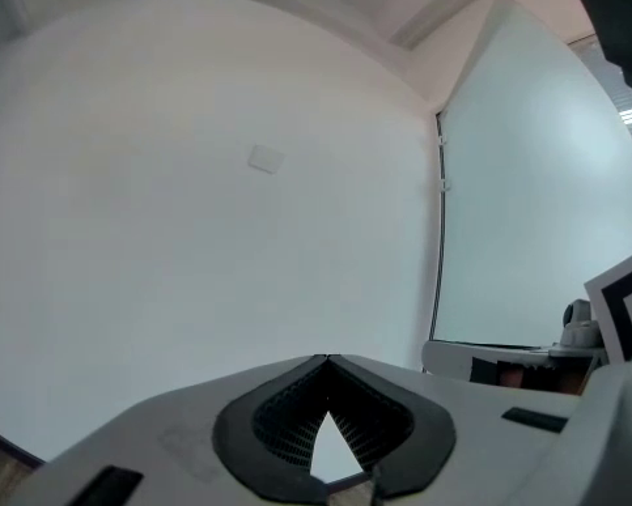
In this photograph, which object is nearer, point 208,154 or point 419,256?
point 208,154

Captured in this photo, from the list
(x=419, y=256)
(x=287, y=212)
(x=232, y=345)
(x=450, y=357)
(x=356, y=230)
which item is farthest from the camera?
(x=419, y=256)

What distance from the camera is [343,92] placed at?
81.0 centimetres

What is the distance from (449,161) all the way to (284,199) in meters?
1.023

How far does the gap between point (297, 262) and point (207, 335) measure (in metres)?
0.367

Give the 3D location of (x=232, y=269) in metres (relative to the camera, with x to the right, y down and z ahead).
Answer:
(-0.254, 0.051, 0.573)

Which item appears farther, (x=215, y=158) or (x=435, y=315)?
(x=435, y=315)

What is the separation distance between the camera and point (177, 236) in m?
0.510

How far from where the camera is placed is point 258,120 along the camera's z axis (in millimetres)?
631

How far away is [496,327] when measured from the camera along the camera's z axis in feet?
1.930

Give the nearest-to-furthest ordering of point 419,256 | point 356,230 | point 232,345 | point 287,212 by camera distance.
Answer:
point 232,345 → point 287,212 → point 356,230 → point 419,256

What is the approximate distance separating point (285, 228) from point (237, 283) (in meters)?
0.236

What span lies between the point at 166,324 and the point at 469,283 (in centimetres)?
116.3

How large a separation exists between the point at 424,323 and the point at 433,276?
0.248 m

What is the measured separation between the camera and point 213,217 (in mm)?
559

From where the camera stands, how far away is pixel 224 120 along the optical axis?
1.903 feet

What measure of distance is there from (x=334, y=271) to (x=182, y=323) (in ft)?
1.731

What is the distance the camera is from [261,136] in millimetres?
633

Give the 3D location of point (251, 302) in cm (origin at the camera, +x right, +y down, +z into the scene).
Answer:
(-20.0, 15.4, 59.0)

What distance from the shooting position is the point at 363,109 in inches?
33.65

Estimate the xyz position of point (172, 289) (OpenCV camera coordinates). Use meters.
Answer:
(-0.413, 0.102, 0.493)

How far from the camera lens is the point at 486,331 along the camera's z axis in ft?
2.041

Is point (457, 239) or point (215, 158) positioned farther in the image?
point (457, 239)
